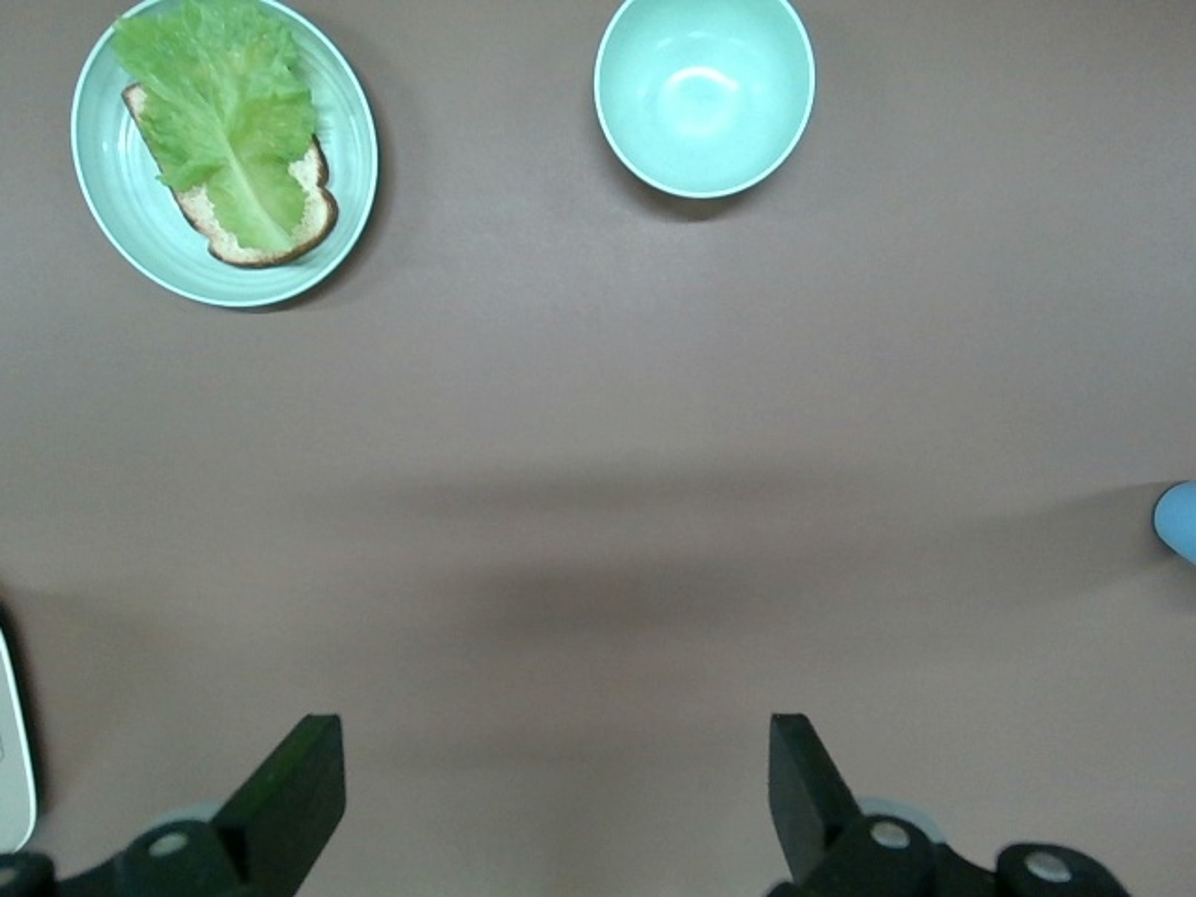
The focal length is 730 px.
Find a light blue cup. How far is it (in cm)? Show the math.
Position in the image: (703, 83)
Endpoints: (595, 99), (811, 99)
Apparent size = 811 - 595 = 216 px
Actual size ≈ 13.5 cm
Distance from the camera = focal length × actual size / apparent size = 730 × 13.5 / 216 = 45.6 cm
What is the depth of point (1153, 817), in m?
0.593
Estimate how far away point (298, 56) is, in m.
0.471
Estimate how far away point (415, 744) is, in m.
0.578
